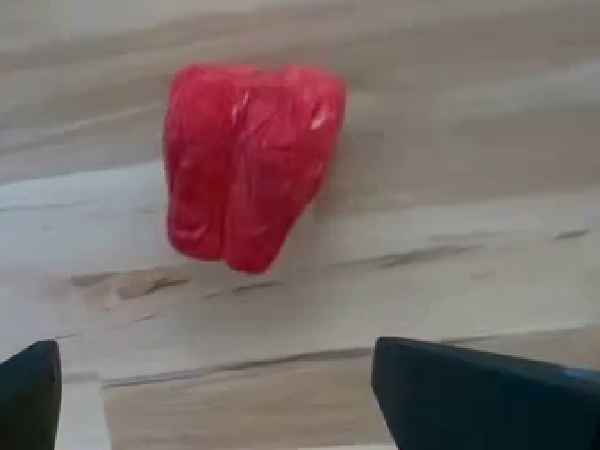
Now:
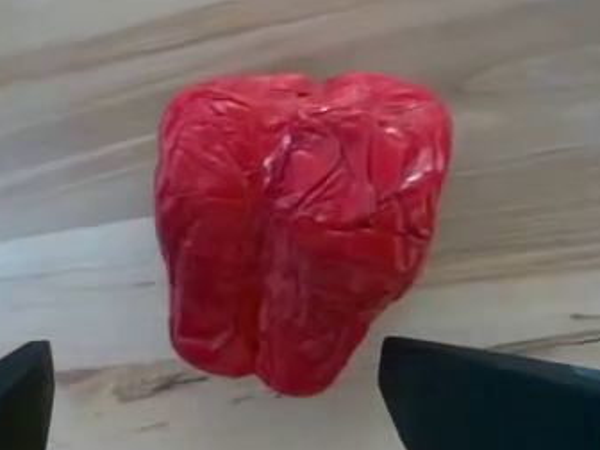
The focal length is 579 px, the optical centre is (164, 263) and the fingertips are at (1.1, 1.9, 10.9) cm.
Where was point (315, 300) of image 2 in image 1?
[260, 199]
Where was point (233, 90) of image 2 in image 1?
[214, 69]
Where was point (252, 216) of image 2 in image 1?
[224, 143]
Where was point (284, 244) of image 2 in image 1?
[243, 160]
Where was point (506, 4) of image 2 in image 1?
[389, 27]
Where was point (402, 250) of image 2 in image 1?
[312, 166]
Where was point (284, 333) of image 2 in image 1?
[242, 223]
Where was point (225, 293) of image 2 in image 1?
[205, 196]
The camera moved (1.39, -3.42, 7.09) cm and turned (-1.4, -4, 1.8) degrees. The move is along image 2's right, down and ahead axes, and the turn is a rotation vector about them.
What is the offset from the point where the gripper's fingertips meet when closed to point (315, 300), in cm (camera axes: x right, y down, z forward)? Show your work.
In image 1: (260, 199)
Lens distortion: small
Corrected for the turn = (260, 199) rotated by (1.4, 4, -1.8) degrees = (300, 180)
Parallax in y = 180 - 300 = -120 px
Pixels from centre = 180 - 263 = -83 px
Depth = (focal length * move down - pixels from centre * move ahead) / parallax = (579 * (-3.42) - (-83) * 7.09) / (-120) = (-1980.18 - (-588.47)) / (-120) = -1391.71 / (-120) = 11.6 cm
Right of the camera = (x - centre x) * depth / focal length = (315 - 164) * 11.6 / 579 = 3.0 cm
Down from the camera = (y - centre y) * depth / focal length = (300 - 263) * 11.6 / 579 = 0.7 cm
Offset = (right, down, depth) - fingertips = (3.0, 0.7, 11.6) - (1.1, 1.9, 10.9) = (1.9, -1.2, 0.7) cm
Would closing now pinch that exact spot? maybe
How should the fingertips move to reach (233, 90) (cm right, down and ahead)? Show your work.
In image 1: (214, 69)
Lens distortion: small
Corrected for the turn = (214, 69) rotated by (1.4, 4, -1.8) degrees = (249, 49)
Parallax in y = 49 - 90 = -41 px
Pixels from centre = 49 - 263 = -214 px
Depth = (focal length * move down - pixels from centre * move ahead) / parallax = (579 * (-3.42) - (-214) * 7.09) / (-41) = (-1980.18 - (-1517.26)) / (-41) = -462.92 / (-41) = 11.3 cm
Right of the camera = (x - centre x) * depth / focal length = (233 - 164) * 11.3 / 579 = 1.3 cm
Down from the camera = (y - centre y) * depth / focal length = (90 - 263) * 11.3 / 579 = -3.4 cm
Offset = (right, down, depth) - fingertips = (1.3, -3.4, 11.3) - (1.1, 1.9, 10.9) = (0.2, -5.3, 0.4) cm
Would closing now pinch that exact spot? no
